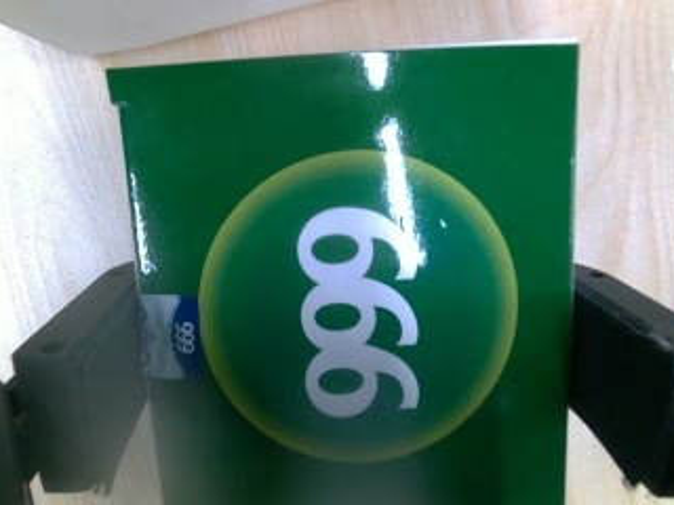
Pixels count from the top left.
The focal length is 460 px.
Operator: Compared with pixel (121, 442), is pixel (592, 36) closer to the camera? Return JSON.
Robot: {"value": false}
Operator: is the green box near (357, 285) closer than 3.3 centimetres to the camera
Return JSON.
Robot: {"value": false}
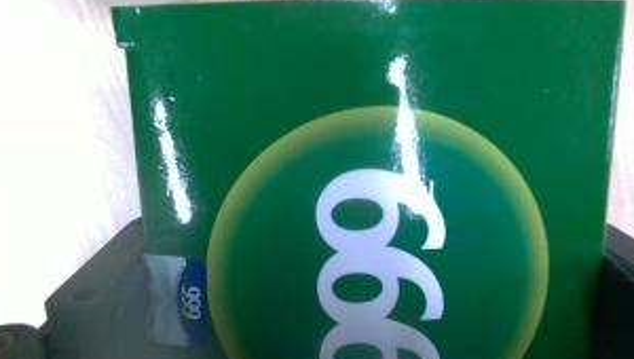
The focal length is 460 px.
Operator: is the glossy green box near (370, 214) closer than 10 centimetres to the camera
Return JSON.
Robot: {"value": true}
